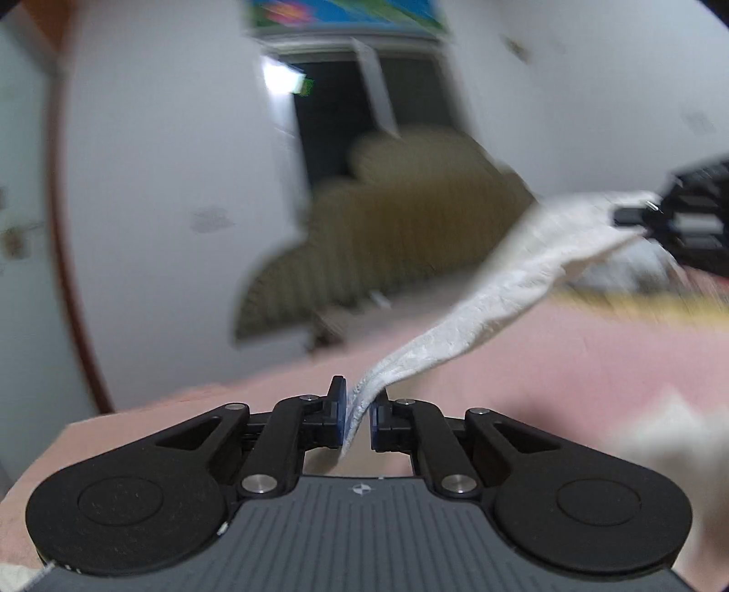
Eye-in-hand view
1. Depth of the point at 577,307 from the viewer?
Approx. 0.63 m
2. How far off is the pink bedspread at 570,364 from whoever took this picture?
Approx. 0.42 m
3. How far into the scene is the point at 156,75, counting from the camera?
Approx. 1.22 m
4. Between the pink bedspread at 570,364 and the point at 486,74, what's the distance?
Approx. 2.10 m
